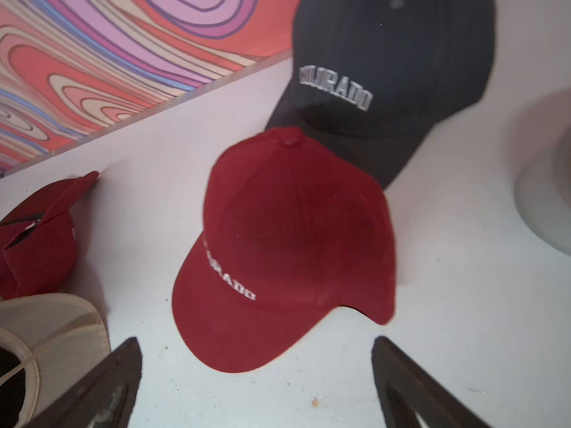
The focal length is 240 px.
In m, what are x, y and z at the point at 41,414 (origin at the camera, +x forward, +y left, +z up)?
(0.054, 0.062, -0.047)

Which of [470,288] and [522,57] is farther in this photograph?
[522,57]

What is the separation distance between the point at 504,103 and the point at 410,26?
0.407 feet

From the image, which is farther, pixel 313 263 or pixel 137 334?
pixel 137 334

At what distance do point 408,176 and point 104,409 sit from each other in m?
0.27

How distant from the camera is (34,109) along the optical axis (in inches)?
16.29

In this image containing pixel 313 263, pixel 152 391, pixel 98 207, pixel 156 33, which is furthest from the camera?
pixel 98 207

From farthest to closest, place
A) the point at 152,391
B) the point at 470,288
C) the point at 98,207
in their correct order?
the point at 98,207 > the point at 152,391 > the point at 470,288

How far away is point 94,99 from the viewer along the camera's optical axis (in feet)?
1.35

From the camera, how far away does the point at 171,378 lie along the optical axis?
0.877 ft

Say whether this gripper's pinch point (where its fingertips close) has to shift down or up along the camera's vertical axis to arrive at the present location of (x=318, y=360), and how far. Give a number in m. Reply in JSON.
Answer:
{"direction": "down", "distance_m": 0.078}

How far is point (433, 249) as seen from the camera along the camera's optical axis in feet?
0.75

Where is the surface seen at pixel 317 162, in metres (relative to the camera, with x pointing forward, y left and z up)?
(0.167, -0.021, 0.033)

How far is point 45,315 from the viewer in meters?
0.27

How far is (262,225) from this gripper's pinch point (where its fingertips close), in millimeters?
84

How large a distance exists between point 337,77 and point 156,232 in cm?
29.6

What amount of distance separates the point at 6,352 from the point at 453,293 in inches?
19.41

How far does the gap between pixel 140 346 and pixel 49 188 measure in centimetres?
33.8

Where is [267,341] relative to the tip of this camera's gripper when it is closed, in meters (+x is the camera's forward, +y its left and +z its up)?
(0.144, 0.009, -0.069)

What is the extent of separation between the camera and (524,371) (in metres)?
0.19

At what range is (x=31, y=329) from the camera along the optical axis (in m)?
0.26

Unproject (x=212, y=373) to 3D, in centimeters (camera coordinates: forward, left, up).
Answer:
(25.6, 8.1, -16.3)

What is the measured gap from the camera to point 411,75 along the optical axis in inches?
8.37

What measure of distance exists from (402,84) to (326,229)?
14.2cm

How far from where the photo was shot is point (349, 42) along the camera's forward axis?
204 mm

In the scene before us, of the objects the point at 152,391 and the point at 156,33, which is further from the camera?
the point at 156,33

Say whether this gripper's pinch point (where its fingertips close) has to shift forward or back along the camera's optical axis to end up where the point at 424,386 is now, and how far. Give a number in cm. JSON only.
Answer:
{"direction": "back", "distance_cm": 2.1}
